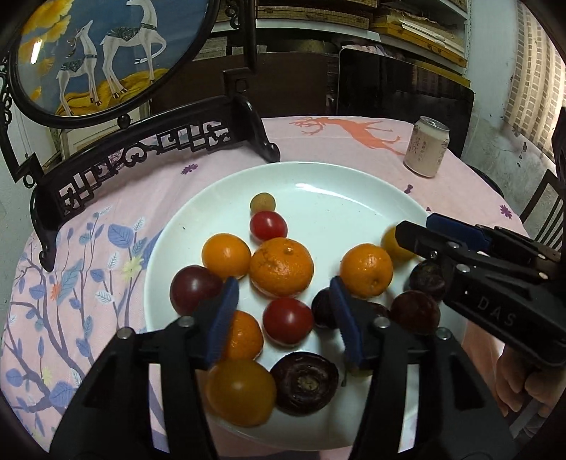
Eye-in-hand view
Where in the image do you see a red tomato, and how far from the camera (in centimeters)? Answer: <287, 320>, 12 cm
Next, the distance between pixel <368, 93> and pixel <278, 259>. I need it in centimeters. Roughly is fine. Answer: It's about 101 cm.
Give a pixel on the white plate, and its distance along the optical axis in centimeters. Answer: <318, 184>, 24 cm
